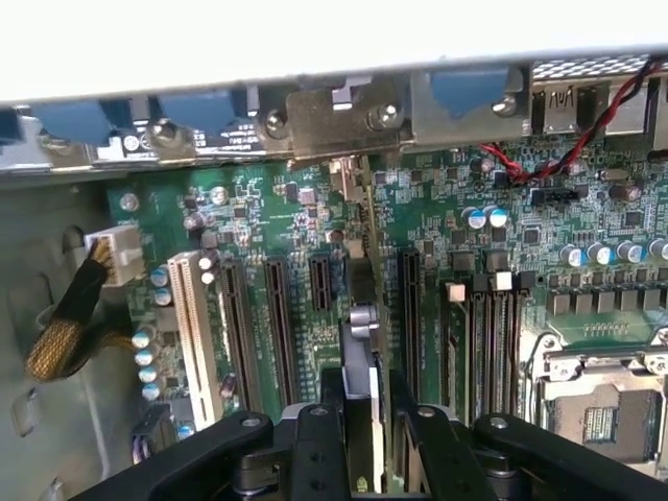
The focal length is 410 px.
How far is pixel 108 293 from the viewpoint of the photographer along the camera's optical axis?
188 mm

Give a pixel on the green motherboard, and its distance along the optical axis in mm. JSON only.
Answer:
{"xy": [262, 209], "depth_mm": 187}

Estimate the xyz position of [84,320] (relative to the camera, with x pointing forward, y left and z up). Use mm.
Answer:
(136, 83, -22)

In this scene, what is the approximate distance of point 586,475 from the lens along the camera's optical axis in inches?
3.30

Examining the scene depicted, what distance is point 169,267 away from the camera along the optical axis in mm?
179

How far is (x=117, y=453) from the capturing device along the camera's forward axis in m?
0.193

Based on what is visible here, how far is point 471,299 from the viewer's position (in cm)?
18.8

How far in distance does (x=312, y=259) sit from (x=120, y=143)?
11.5 centimetres

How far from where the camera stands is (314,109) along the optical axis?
2.84 inches

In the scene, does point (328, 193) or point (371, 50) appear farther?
point (328, 193)

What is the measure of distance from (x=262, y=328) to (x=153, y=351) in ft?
0.176

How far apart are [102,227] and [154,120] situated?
0.466ft

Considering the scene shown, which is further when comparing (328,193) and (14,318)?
(328,193)

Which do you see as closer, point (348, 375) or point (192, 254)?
point (348, 375)

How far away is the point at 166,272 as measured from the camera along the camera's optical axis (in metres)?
0.188

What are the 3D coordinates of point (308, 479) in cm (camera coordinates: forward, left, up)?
(8.2, 0.5, -4.5)

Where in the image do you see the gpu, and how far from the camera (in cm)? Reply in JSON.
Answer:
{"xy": [360, 283], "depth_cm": 16.0}

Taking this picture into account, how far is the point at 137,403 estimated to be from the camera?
211 millimetres

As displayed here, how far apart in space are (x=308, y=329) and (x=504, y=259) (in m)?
0.097
